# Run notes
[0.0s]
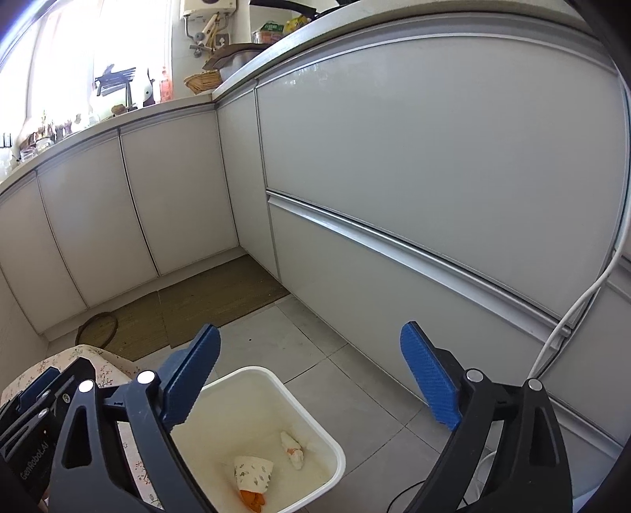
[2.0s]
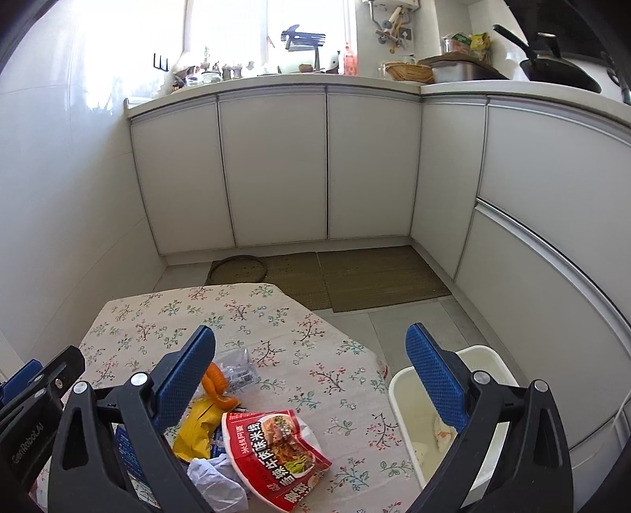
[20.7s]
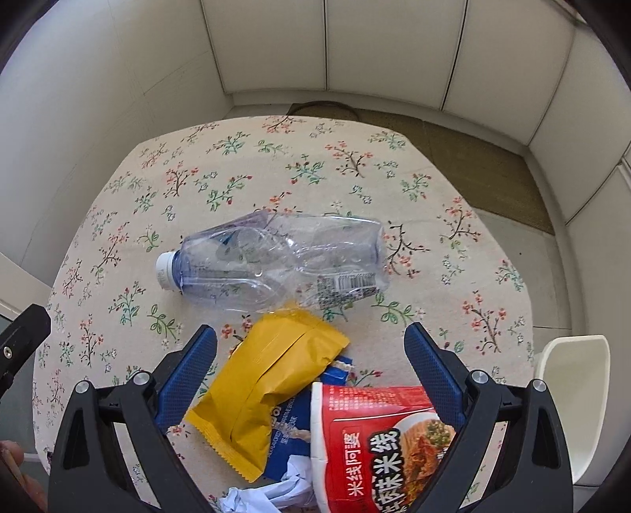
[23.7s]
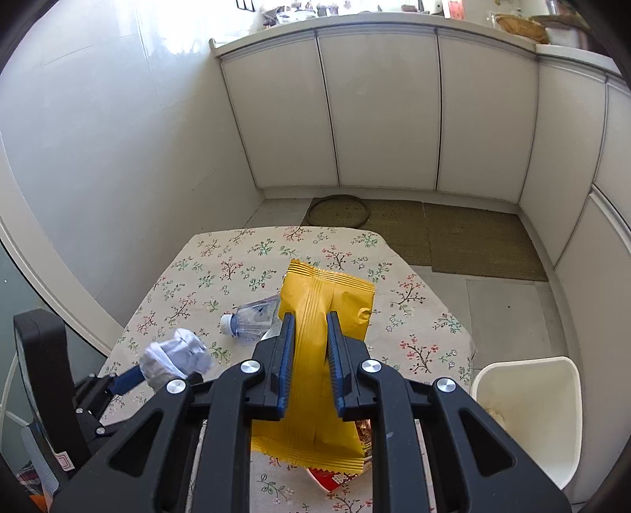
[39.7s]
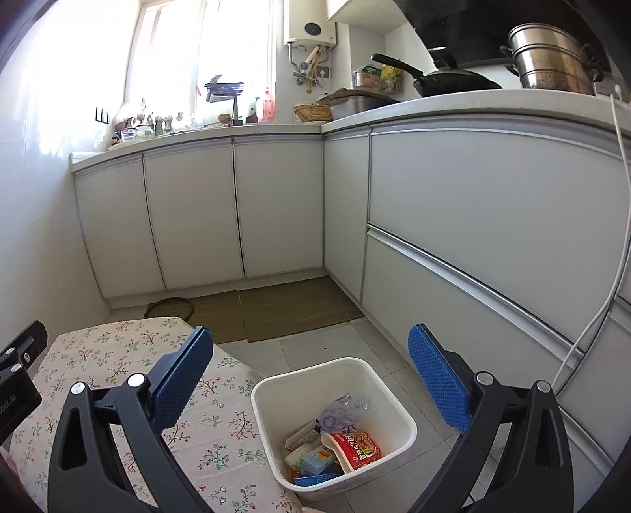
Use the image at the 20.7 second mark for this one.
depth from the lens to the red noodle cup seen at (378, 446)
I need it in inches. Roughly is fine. 4 inches
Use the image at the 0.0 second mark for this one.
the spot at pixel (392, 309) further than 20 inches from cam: nope
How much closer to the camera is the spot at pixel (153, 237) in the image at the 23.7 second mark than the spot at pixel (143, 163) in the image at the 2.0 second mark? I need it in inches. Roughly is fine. 7 inches
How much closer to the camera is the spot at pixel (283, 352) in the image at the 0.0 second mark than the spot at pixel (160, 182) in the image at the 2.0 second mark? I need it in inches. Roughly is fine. 6 inches
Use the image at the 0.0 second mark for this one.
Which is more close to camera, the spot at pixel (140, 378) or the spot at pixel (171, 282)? the spot at pixel (140, 378)
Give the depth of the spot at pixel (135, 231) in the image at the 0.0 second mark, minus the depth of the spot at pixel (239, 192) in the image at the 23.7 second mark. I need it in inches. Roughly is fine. -8 inches
